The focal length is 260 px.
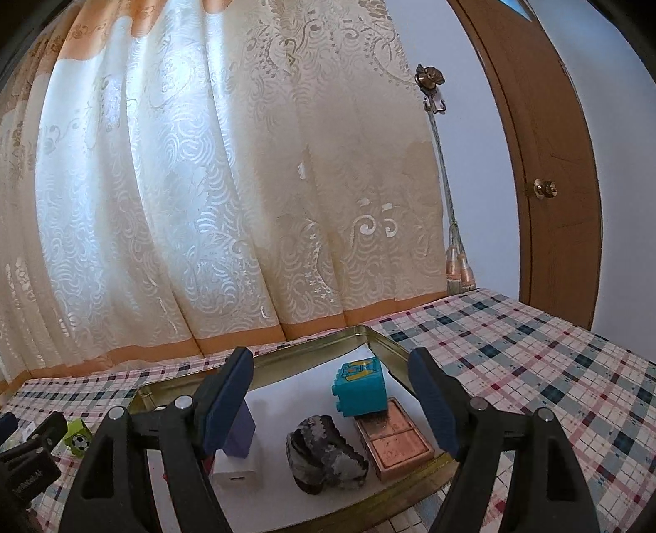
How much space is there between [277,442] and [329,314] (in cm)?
23.6

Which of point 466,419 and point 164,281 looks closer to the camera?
point 466,419

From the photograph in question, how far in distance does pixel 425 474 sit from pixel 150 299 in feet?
1.346

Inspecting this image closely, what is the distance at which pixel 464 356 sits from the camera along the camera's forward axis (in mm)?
266

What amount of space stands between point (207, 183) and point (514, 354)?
1.496 ft

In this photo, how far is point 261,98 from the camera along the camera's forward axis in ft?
1.019

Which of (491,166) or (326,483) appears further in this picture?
(491,166)

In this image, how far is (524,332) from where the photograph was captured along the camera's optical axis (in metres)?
0.270

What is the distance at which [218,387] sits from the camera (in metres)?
0.076

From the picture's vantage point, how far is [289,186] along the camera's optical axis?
1.140 ft

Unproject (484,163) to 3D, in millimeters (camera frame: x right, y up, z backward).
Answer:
(368, 250, -486)

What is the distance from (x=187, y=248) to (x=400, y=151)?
1.154ft

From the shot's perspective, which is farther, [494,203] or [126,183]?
[494,203]

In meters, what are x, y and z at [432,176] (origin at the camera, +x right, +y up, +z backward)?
(0.172, 0.152, -0.382)

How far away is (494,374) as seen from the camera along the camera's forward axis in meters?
0.219

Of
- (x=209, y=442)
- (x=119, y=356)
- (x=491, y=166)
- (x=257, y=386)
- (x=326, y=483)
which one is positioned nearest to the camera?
(x=209, y=442)

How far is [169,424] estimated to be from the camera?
0.180 feet

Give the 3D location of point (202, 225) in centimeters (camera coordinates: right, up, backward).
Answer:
(-17.5, 5.9, -32.4)

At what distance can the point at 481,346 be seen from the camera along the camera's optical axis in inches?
10.83

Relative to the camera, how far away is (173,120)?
276mm

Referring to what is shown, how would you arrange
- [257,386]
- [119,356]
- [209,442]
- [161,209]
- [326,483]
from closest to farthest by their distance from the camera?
[209,442] → [326,483] → [257,386] → [161,209] → [119,356]

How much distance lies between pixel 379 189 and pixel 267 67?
262 millimetres

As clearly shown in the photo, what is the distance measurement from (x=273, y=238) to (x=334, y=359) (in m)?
0.190
